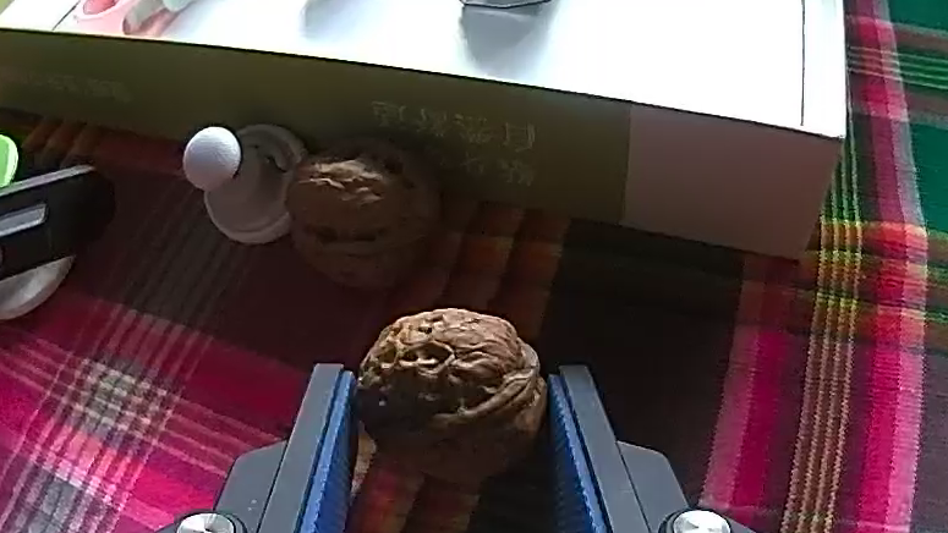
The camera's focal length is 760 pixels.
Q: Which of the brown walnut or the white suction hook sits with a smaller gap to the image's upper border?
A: the white suction hook
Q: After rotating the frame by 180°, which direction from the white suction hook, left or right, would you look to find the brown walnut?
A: left
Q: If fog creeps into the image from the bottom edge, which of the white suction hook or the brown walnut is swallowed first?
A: the brown walnut
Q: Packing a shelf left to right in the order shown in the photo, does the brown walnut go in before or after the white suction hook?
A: after
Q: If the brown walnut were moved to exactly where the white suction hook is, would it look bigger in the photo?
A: no
